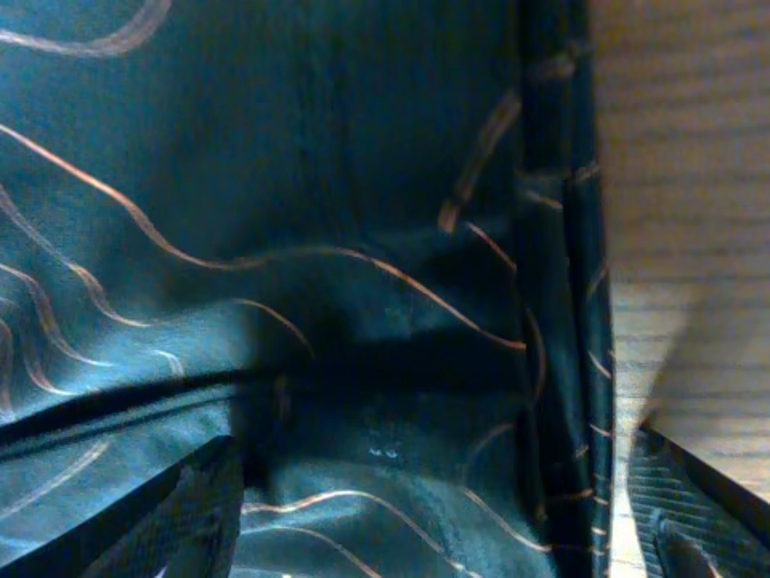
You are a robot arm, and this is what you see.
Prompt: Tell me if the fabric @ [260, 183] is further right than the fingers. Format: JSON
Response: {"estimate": false}

